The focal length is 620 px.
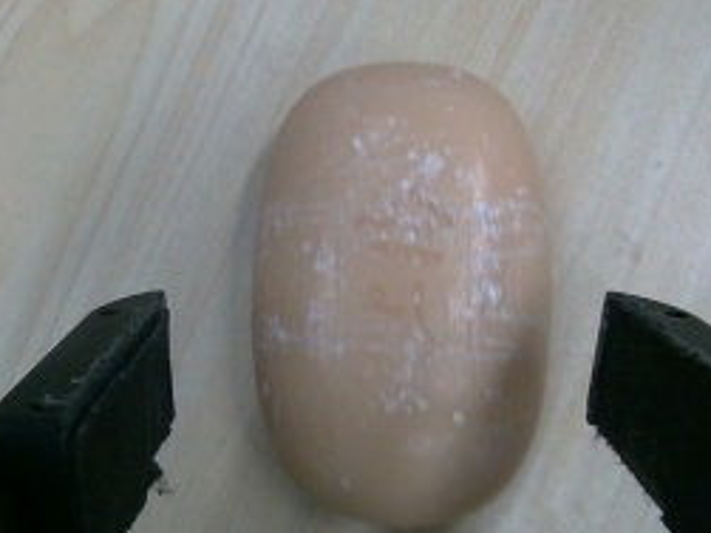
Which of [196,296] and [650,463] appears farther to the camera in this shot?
[196,296]

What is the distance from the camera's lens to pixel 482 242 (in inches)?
4.51

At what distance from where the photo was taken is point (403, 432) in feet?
0.363

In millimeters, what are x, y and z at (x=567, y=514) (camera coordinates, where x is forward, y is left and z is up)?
(130, -45, -53)

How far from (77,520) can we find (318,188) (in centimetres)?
7.2

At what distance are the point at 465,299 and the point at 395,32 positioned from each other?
7.1 centimetres

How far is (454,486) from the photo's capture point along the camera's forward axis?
11.2cm

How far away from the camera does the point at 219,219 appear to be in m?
0.141

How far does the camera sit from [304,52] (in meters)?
0.147

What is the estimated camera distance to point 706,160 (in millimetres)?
141

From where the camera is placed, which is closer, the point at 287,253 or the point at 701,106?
the point at 287,253

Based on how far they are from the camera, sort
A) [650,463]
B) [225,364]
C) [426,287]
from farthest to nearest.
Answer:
[225,364]
[426,287]
[650,463]

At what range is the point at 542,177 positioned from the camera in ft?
0.464

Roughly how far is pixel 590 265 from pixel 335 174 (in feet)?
0.202

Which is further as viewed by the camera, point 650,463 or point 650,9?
point 650,9

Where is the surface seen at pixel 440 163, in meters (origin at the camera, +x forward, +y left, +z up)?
(0.117, -0.016, 0.019)

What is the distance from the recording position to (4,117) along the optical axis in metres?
0.146

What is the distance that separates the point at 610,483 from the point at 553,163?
71mm

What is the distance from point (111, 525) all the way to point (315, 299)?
0.176 ft

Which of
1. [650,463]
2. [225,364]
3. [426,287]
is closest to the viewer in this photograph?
[650,463]

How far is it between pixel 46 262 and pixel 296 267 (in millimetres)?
66

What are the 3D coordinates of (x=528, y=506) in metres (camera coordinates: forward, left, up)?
(0.130, -0.037, -0.051)

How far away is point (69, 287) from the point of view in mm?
139
